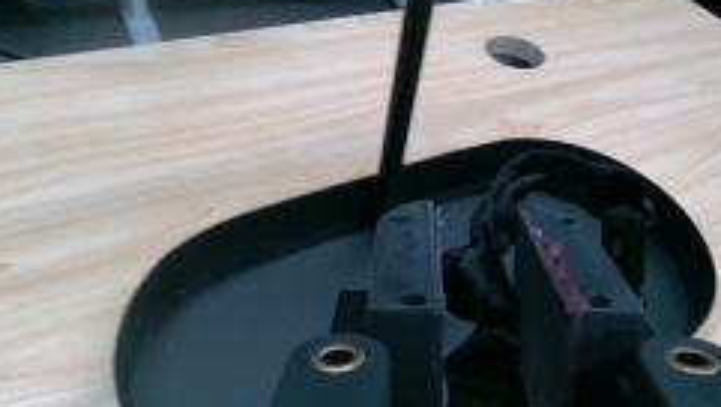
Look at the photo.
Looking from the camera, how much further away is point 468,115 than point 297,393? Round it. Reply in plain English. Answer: Along the optical axis, point 468,115 is offset behind point 297,393 by 0.38 meters.
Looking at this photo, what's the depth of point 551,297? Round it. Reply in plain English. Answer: From where the picture was taken, point 551,297 is about 0.08 meters away.
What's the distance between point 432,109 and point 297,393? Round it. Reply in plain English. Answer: The distance separating point 432,109 and point 297,393 is roughly 0.40 meters.
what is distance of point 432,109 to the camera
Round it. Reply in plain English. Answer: The range from the camera to point 432,109 is 0.45 meters.
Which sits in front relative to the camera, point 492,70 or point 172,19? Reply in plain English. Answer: Depth-wise, of point 492,70 and point 172,19, the nearer is point 492,70.
